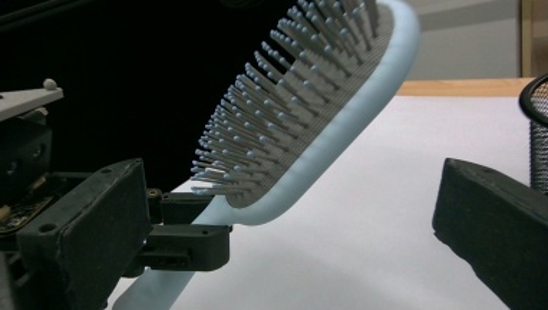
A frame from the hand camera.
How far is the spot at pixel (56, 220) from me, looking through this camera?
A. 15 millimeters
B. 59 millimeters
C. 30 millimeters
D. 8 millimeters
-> B. 59 millimeters
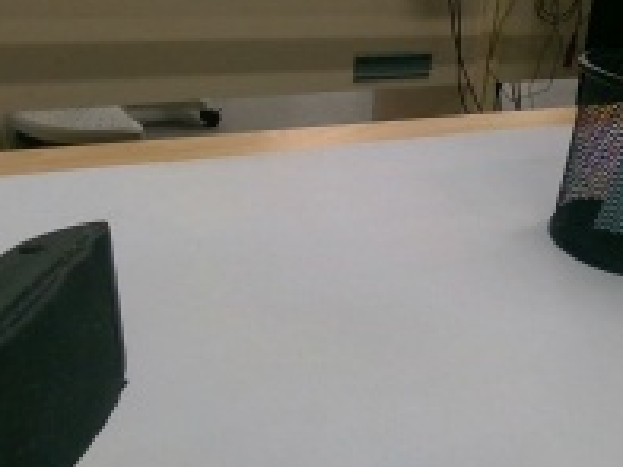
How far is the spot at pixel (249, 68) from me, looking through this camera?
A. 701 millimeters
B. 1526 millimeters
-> B. 1526 millimeters
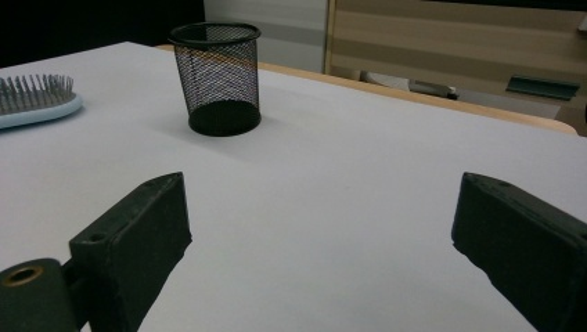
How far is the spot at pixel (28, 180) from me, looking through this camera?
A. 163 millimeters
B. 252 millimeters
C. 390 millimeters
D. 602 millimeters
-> B. 252 millimeters
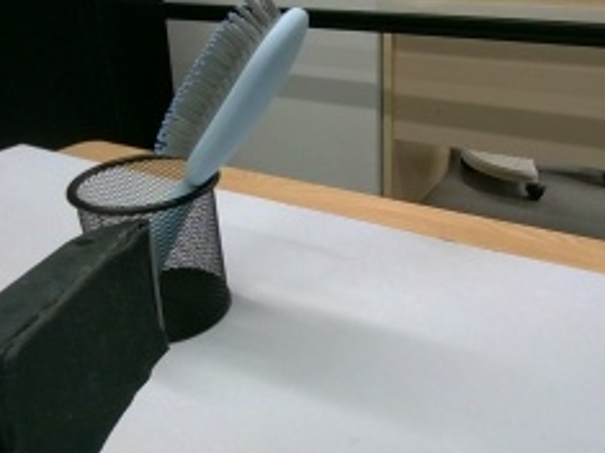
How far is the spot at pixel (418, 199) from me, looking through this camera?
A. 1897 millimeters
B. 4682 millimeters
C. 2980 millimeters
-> A. 1897 millimeters
